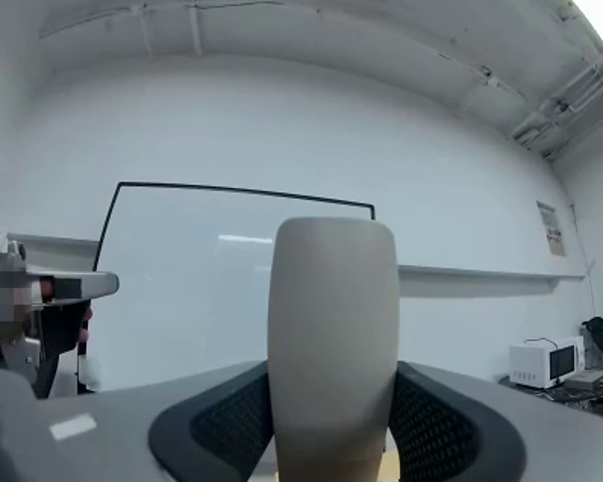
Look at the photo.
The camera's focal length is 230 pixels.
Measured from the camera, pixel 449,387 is 5.4 cm away.
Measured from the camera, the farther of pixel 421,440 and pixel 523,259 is pixel 523,259.
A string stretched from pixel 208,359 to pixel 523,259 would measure 212.2 cm.
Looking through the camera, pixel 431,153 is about 149.5 cm away.
